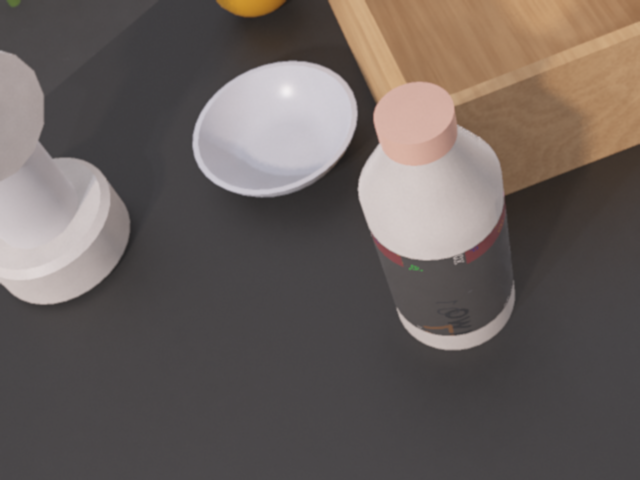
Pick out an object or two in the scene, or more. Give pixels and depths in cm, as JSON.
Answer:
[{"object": "bowl", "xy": [275, 129], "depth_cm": 53.0}]

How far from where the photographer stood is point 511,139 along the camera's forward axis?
436 mm

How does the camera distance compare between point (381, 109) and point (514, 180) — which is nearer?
point (381, 109)

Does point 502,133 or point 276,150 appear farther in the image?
point 276,150

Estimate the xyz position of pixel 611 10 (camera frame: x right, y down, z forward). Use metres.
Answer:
(0.170, -0.134, 0.520)

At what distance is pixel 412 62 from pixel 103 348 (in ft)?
0.804

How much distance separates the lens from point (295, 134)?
1.719ft

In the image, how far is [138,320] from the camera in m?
0.483

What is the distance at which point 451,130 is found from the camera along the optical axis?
0.328m

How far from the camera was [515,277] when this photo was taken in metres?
0.444

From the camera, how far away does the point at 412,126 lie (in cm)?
32.7

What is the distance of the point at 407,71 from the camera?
1.744ft

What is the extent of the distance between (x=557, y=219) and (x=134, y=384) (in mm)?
235

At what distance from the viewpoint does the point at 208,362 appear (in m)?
0.459

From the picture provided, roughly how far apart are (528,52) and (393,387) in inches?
8.62

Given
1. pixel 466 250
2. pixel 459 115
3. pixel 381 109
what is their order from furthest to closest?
pixel 459 115 → pixel 466 250 → pixel 381 109

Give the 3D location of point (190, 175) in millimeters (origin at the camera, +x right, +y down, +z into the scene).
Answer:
(-77, -39, 531)

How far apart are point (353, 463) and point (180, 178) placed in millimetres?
210
